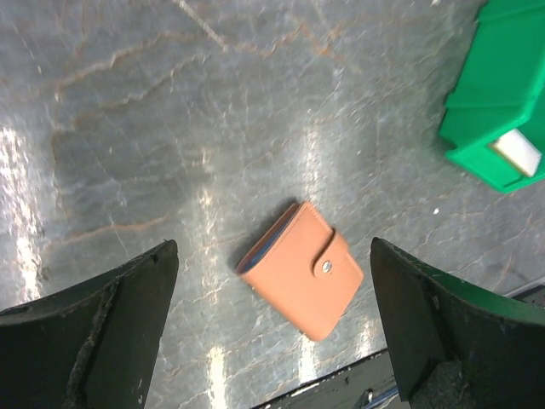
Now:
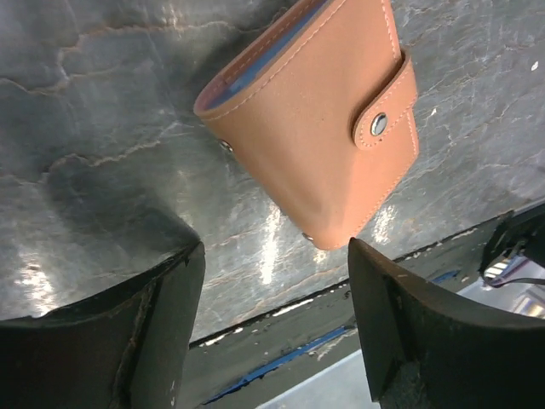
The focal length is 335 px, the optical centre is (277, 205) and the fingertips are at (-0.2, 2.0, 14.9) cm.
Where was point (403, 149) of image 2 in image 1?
[352, 275]
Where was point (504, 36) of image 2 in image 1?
[402, 203]
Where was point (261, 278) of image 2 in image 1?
[279, 364]
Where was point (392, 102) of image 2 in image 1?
[332, 254]
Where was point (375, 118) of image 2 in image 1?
[324, 264]
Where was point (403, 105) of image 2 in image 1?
[340, 253]
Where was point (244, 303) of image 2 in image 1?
[270, 384]
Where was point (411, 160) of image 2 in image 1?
[360, 280]
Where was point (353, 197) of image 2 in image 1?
[324, 306]
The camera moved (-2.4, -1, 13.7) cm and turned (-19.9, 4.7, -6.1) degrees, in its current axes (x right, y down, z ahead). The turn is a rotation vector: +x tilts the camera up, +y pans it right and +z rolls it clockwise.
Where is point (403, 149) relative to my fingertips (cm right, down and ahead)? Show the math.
Same point in image 1: (352, 275)
Lens distortion: small
With the camera's turn undone = (352, 275) rotated by (19.9, -4.7, 6.1) degrees = (321, 163)
Disparity in x = 321 - 403 = -82 px
Pixels from centre = 321 - 277 = 44 px
Depth = (focal length * move right - pixels from centre * move ahead) / disparity = (335 * (-2.4) - 44 * 13.7) / (-82) = (-804 - 602.8) / (-82) = -1406.8 / (-82) = 17.2 cm
Right of the camera = (x - centre x) * depth / focal length = (403 - 277) * 17.2 / 335 = 6.5 cm
Down from the camera = (y - centre y) * depth / focal length = (149 - 205) * 17.2 / 335 = -2.9 cm
From the fingertips = (right, down, depth) - fingertips = (6.5, -2.9, 17.2) - (-0.2, 2.0, 14.9) = (6.7, -4.9, 2.3) cm
Between the fingers? no
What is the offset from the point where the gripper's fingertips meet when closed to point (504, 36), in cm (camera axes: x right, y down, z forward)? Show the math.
Same point in image 1: (402, 203)
Lens distortion: small
With the camera's turn undone = (402, 203) rotated by (19.9, -4.7, 6.1) degrees = (383, 96)
Disparity in x = 383 - 504 = -121 px
Pixels from centre = 383 - 277 = 106 px
Depth = (focal length * move right - pixels from centre * move ahead) / disparity = (335 * (-2.4) - 106 * 13.7) / (-121) = (-804 - 1452.2) / (-121) = -2256.2 / (-121) = 18.6 cm
Right of the camera ≈ 12.8 cm
Down from the camera ≈ -9.5 cm
From the fingertips = (right, down, depth) - fingertips = (12.8, -9.5, 18.6) - (-0.2, 2.0, 14.9) = (13.0, -11.5, 3.7) cm
Between the fingers? no
